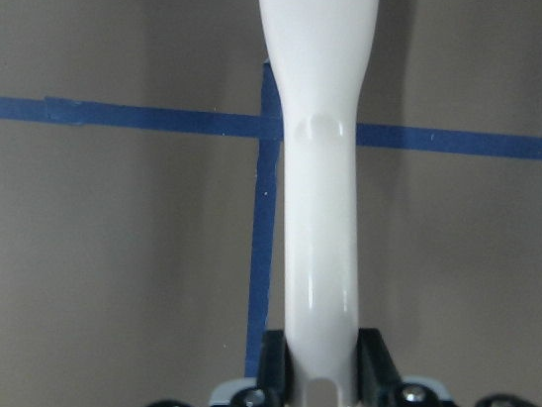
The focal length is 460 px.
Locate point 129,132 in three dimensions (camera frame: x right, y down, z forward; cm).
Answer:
(-6.4, -3.2, 20.7)

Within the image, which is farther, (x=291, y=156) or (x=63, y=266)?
(x=63, y=266)

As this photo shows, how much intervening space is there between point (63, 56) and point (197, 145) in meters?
0.068

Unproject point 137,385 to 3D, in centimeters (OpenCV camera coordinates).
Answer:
(-7.0, 9.6, 24.8)

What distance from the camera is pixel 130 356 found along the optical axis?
0.795 feet

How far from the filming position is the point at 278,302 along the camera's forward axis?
0.226 m

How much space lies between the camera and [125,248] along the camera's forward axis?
0.737 ft

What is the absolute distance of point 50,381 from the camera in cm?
25.2

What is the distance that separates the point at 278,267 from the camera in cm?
22.1

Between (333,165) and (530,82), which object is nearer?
(333,165)

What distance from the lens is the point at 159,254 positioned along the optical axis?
0.224m

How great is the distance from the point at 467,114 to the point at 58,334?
22.6cm

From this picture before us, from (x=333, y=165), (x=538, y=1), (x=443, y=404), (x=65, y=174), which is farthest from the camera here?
(x=65, y=174)

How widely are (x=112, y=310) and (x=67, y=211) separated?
54 mm

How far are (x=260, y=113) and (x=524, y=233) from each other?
0.132 meters

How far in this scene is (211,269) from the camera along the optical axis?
0.224m

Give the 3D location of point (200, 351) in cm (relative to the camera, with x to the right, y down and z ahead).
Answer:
(-3.6, 7.5, 23.8)

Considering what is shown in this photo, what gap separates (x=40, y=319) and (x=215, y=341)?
0.091 metres

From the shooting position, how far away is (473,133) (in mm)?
194

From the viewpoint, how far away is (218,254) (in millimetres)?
221

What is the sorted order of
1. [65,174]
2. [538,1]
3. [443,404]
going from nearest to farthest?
[443,404] < [538,1] < [65,174]

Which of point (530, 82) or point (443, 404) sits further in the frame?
point (530, 82)
